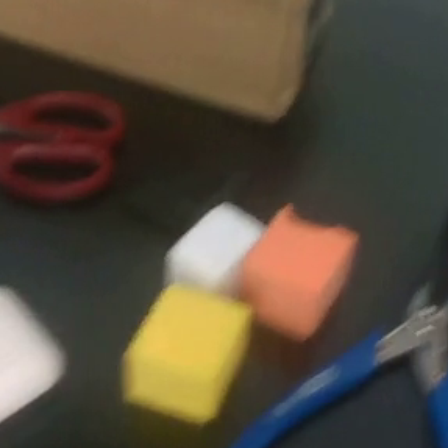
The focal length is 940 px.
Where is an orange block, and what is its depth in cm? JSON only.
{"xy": [297, 269], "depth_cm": 39.4}
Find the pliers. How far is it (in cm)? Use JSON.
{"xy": [419, 339], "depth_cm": 41.3}
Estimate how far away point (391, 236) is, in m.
0.457
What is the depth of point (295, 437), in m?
0.378
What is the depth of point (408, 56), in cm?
55.2
